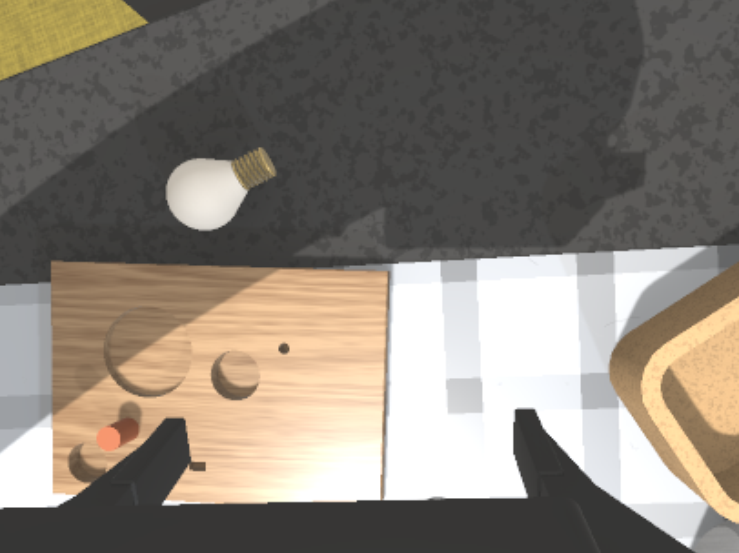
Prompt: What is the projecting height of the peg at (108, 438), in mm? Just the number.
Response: 16

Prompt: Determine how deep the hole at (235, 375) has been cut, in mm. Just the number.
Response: 10

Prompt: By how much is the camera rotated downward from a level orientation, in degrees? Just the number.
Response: 83

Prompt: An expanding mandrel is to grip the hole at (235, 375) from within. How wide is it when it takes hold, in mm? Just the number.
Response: 22

